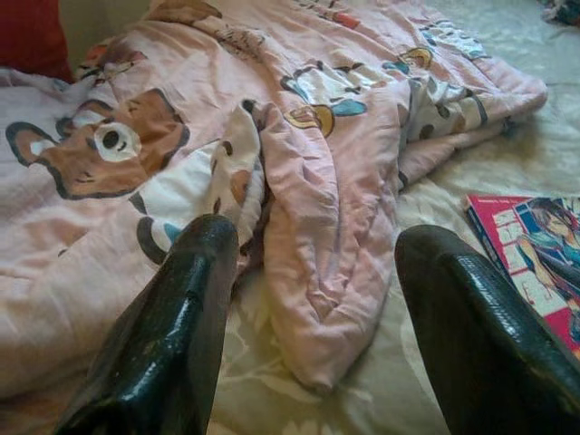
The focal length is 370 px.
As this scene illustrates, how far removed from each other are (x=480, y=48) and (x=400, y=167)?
48.2 centimetres

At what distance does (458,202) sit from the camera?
1.342 ft

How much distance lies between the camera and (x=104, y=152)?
1.318 ft

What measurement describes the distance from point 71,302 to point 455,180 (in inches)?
16.25

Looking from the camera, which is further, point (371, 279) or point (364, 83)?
point (364, 83)

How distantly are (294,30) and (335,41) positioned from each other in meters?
0.091

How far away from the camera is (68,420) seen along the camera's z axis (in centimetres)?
5.0

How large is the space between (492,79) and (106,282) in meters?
0.664

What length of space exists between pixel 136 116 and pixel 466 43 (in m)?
0.663

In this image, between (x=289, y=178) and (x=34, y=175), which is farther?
(x=34, y=175)

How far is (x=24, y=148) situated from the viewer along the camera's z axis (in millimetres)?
365

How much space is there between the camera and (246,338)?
0.914ft

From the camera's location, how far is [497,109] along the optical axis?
478mm

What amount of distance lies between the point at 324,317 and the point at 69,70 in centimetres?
67.4

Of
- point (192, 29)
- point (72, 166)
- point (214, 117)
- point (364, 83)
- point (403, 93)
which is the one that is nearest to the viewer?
point (72, 166)

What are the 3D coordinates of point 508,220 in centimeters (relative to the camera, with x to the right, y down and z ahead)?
(23.6, 0.3, 38.1)

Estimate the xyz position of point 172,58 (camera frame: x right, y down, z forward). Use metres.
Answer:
(-0.186, -0.258, 0.583)

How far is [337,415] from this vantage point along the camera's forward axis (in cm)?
25.9

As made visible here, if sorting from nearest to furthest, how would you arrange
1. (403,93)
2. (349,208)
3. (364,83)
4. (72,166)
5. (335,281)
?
1. (335,281)
2. (349,208)
3. (72,166)
4. (403,93)
5. (364,83)

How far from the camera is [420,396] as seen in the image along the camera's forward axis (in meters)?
0.265

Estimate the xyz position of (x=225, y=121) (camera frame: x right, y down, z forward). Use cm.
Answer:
(-7.8, -12.0, 45.4)

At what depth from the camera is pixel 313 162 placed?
35.0 cm

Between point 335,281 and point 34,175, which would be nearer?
point 335,281
